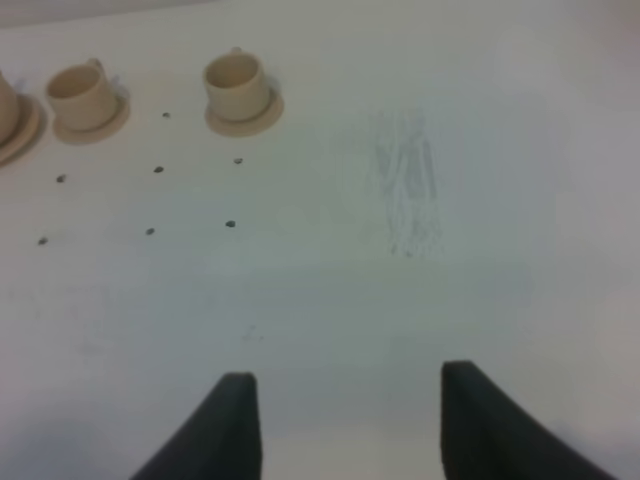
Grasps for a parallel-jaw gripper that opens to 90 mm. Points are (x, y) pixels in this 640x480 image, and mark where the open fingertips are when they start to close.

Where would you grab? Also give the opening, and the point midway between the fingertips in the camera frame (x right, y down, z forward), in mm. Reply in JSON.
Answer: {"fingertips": [[47, 125], [126, 90]], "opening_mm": 78, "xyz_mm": [-219, -125, 574]}

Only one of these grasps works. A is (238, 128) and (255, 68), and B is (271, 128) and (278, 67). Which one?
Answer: A

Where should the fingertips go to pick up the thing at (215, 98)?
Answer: [[199, 107], [279, 85]]

